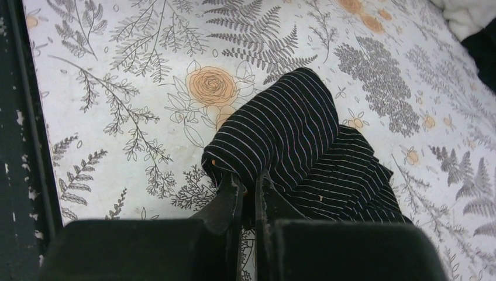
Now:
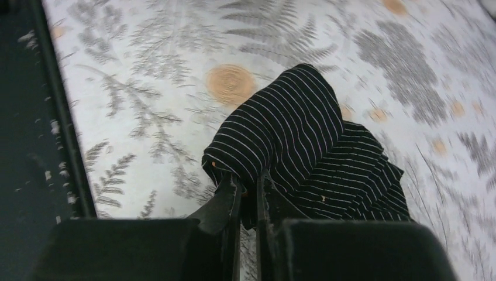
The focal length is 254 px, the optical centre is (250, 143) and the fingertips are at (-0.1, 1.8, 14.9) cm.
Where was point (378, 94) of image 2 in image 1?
[357, 105]
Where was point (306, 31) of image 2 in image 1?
[290, 41]
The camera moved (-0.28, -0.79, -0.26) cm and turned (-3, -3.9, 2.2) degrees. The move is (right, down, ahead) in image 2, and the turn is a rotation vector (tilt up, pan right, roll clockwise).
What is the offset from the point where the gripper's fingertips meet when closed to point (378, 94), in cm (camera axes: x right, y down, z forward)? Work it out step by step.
In image 1: (357, 105)
Lens distortion: small
With the camera's turn undone = (357, 105) rotated by (3, 3.9, -2.2) degrees = (377, 85)
Disparity in y = 85 − 94 = -9 px, too small to triangulate
Depth ≈ 23.4 cm
Right of the camera = (x − centre x) × depth / focal length = (378 − 250) × 23.4 / 254 = 11.8 cm
Down from the camera = (y − centre y) × depth / focal length = (94 − 143) × 23.4 / 254 = -4.5 cm
From the fingertips = (right, down, depth) − fingertips = (11.8, -4.5, 23.4) − (-0.1, 1.8, 14.9) = (11.9, -6.3, 8.5) cm
Would the fingertips close on that exact spot? no
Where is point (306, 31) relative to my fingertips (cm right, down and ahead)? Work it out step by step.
In image 1: (290, 41)
Lens distortion: small
With the camera's turn undone = (290, 41) rotated by (3, 3.9, -2.2) degrees = (305, 22)
Disparity in y = 22 − 31 = -9 px, too small to triangulate
Depth ≈ 24.8 cm
Right of the camera = (x − centre x) × depth / focal length = (306 − 250) × 24.8 / 254 = 5.5 cm
Down from the camera = (y − centre y) × depth / focal length = (31 − 143) × 24.8 / 254 = -10.9 cm
From the fingertips = (right, down, depth) − fingertips = (5.5, -10.9, 24.8) − (-0.1, 1.8, 14.9) = (5.6, -12.7, 9.9) cm
Would the fingertips close on that exact spot? no
